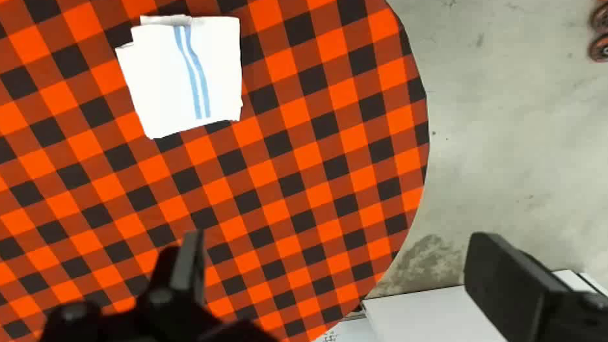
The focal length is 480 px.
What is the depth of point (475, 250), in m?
0.156
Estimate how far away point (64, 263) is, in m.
0.836
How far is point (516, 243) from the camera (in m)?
1.948
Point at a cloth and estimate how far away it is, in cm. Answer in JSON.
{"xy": [181, 58], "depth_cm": 64.3}
